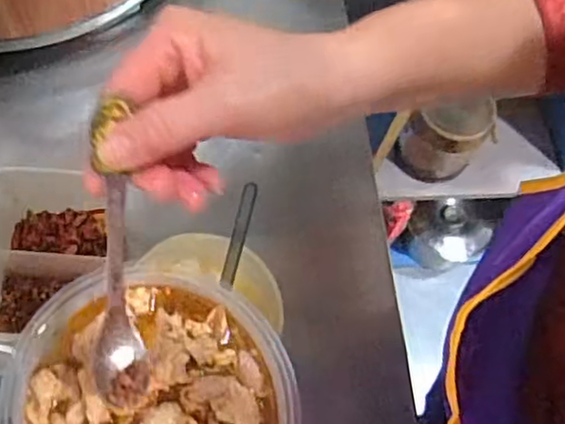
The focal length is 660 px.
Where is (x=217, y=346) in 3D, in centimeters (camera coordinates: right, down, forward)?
(-3.5, 7.0, 34.6)

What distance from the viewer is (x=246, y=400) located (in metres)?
0.337

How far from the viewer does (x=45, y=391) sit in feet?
1.070

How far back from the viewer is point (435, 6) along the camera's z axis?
0.325 m

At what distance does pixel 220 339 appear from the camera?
349mm

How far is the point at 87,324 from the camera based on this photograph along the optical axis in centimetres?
34.5

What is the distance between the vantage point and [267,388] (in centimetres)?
34.7

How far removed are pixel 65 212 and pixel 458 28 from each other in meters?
0.324

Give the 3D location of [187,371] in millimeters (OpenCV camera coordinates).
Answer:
(-50, 82, 341)

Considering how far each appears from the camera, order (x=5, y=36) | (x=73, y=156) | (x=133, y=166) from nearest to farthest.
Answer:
(x=133, y=166), (x=5, y=36), (x=73, y=156)

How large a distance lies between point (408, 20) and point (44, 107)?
379 mm

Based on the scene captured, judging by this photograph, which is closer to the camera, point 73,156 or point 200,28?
point 200,28

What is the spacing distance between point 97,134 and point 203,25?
6.5 centimetres

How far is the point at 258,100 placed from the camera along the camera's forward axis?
0.277 meters

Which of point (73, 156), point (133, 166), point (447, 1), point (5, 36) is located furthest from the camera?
point (73, 156)

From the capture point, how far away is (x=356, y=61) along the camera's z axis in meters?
0.298

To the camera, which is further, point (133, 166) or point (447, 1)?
point (447, 1)

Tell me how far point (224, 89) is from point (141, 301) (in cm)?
13.6

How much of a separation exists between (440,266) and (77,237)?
1028 millimetres

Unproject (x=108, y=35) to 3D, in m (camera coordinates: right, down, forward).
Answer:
(-0.163, -0.165, 0.597)

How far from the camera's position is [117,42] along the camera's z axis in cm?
60.4

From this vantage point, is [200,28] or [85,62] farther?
[85,62]
